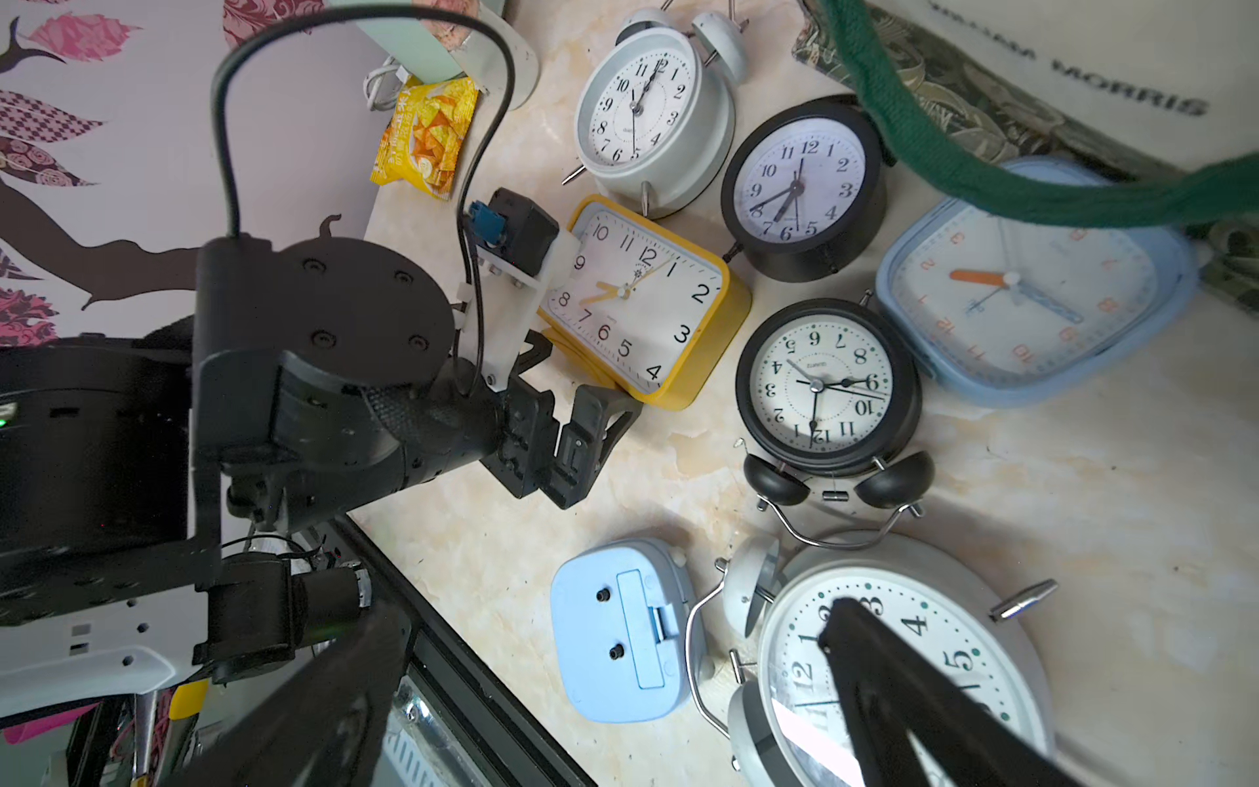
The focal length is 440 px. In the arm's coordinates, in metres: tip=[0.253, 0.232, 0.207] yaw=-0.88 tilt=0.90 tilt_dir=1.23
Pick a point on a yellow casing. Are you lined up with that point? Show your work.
Yellow casing: pixel (728, 313)
Where the gripper would land if it went straight down: (794, 562)
Gap right in the image ≈ -0.027 m
Gap up in the image ≈ 0.139 m
Image right, in the arm's axes = (cos(yaw), sin(yaw)) = (cos(-0.88), sin(-0.88)) = (0.637, -0.771)
Image up, in the arm's axes = (-sin(yaw), cos(yaw)) = (0.771, 0.637)
Move = gap right × image right + gap up × image up = -0.027 × (0.637, -0.771) + 0.139 × (0.771, 0.637) = (0.090, 0.109) m
Target = tip + move = (0.253, 0.232) + (0.090, 0.109) = (0.343, 0.341) m
Distance to move = √(0.090² + 0.109²) = 0.141 m
Lined up (within 0.02 m)? 0.141 ≥ 0.02, so no
